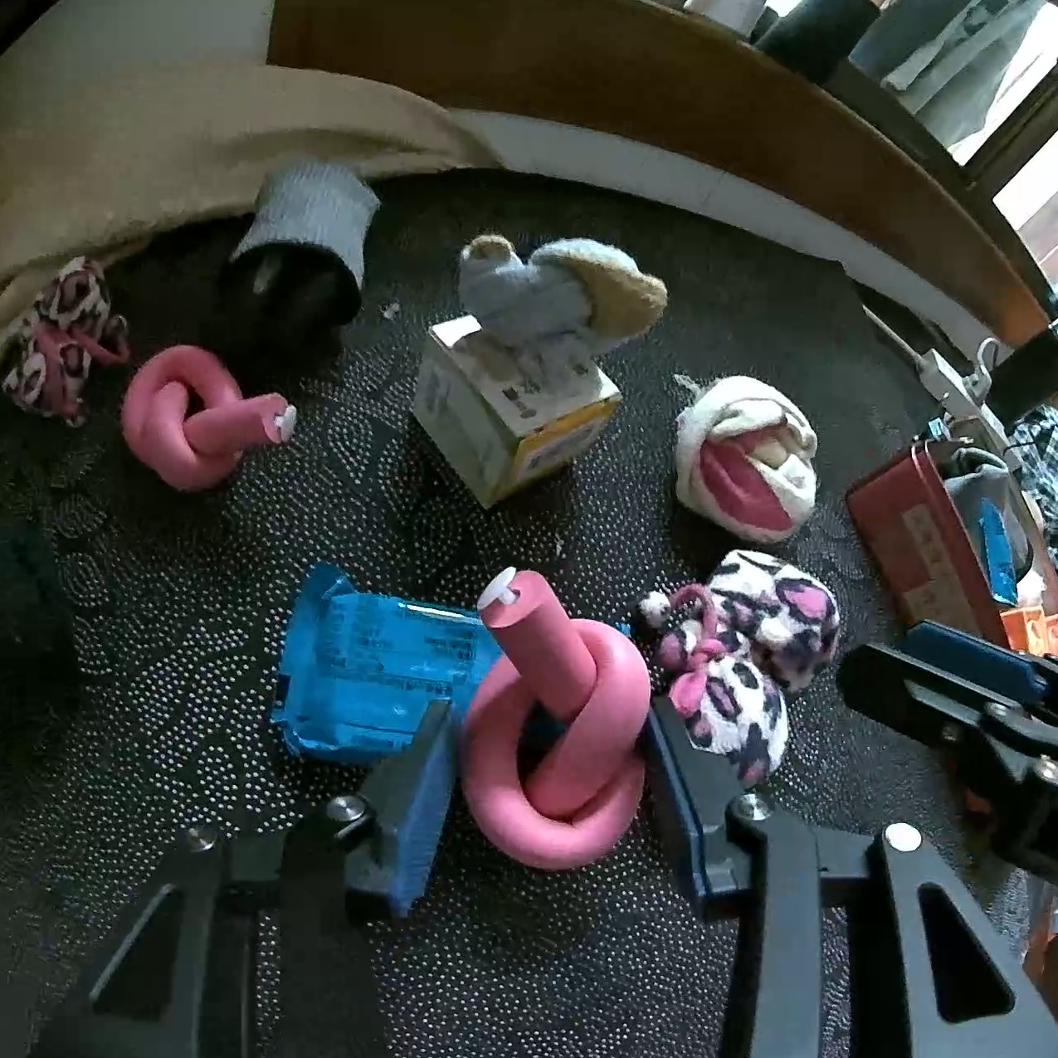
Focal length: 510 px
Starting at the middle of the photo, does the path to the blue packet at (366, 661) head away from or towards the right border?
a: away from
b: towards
a
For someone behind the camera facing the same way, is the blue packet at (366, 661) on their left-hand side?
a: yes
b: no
a
